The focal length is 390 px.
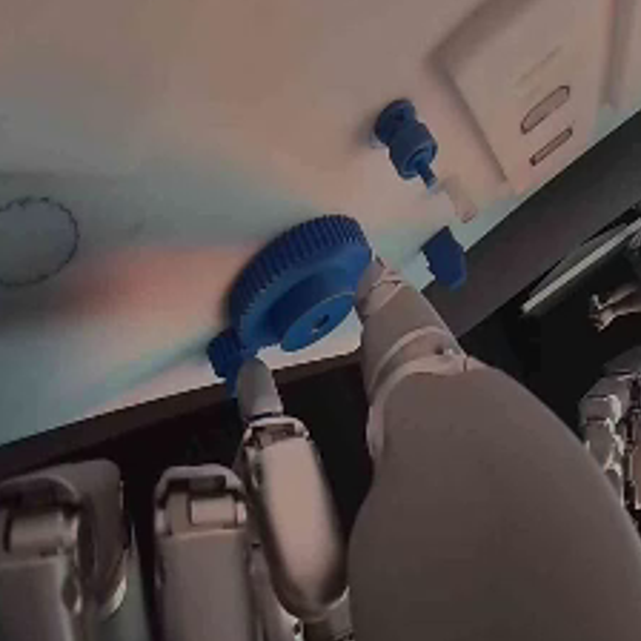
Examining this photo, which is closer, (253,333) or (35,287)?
(35,287)

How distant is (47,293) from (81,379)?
4.5 cm

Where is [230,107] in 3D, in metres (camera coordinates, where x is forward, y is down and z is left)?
(0.080, -0.037, 0.020)

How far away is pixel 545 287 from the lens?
1.41 meters

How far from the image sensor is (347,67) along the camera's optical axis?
0.290ft

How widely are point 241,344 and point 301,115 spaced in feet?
0.28

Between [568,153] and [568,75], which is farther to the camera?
[568,153]

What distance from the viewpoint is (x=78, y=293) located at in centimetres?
9.4

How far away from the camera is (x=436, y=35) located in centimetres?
9.0

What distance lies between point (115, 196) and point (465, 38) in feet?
0.30

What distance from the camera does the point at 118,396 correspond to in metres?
0.15

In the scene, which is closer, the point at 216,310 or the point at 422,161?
the point at 422,161

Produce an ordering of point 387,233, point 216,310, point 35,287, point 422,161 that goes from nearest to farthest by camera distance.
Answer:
point 35,287
point 422,161
point 216,310
point 387,233

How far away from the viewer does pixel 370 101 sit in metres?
0.10

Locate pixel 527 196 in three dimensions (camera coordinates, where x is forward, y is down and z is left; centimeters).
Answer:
(22.8, -7.1, -13.2)

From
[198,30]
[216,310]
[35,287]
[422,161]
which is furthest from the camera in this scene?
[216,310]

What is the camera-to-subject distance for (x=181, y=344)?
15.0 cm

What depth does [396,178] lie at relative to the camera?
0.14 m

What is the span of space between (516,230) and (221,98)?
268 mm

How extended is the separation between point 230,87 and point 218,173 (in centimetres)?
2.2

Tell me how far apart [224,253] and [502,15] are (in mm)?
97

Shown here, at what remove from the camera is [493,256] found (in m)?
0.31

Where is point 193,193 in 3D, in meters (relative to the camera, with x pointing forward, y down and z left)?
(0.095, -0.026, 0.032)
